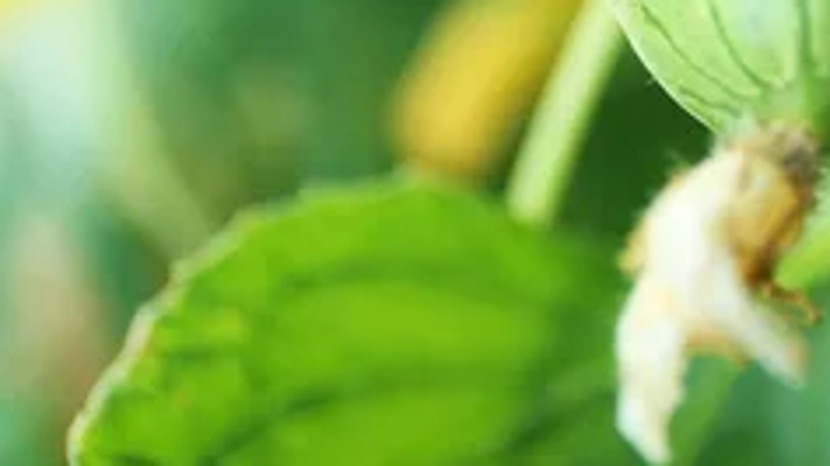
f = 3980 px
Q: How wide does the dried flower remnant on cucumber tip at column 716, row 278 measure in metres? Digits only.
A: 0.016
Q: Let me know the depth of the blurred yellow blossom at column 492, row 57. In metres, please. Digits only.
A: 0.538
Q: What is the depth value of the vine stem at column 565, row 113 in metres? Digits only.
A: 0.455
Q: Longest side of the dried flower remnant on cucumber tip at column 716, row 278 — how long in metres? Digits only.
A: 0.029
